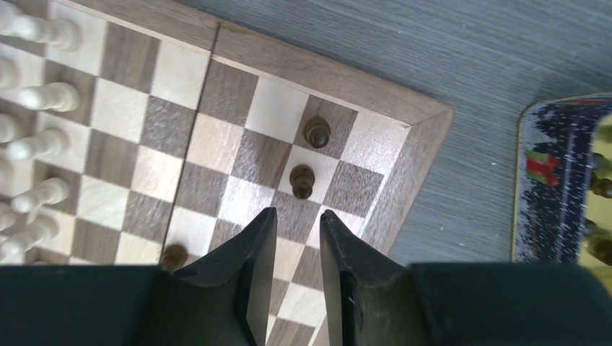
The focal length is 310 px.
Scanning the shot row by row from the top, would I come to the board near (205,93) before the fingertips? Yes.
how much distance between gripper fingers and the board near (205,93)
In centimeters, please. Estimated at 8.8 cm.
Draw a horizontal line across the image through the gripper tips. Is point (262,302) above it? No.
